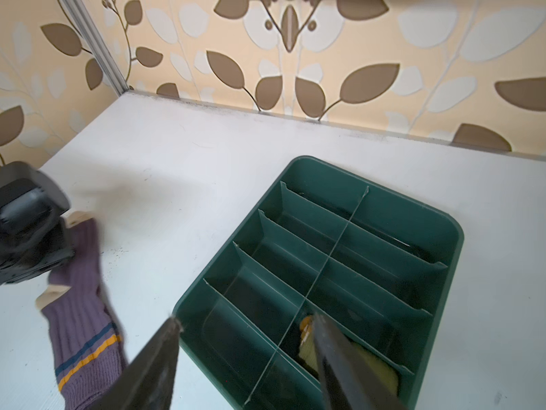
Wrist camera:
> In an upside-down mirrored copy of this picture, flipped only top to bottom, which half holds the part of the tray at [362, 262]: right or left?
right
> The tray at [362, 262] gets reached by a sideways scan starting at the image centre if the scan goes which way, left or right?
right
